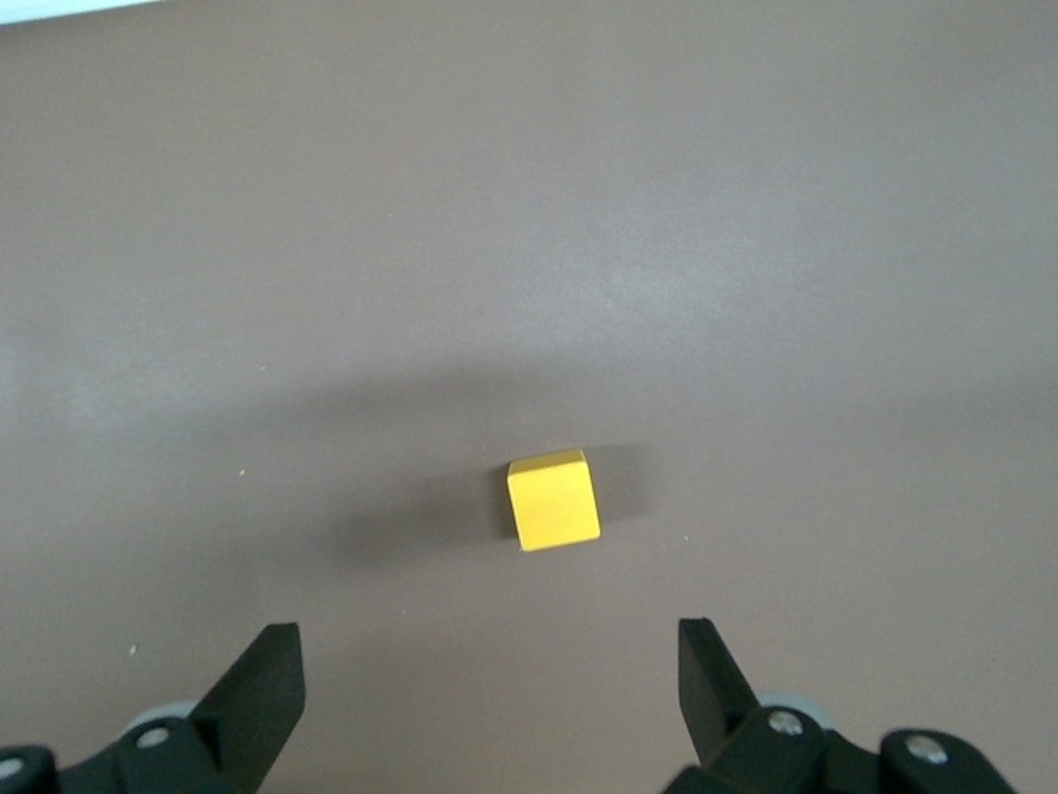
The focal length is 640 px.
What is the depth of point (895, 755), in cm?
9.5
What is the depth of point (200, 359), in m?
0.44
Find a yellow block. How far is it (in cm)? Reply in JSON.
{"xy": [552, 497], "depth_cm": 39.8}
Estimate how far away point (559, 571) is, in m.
0.45
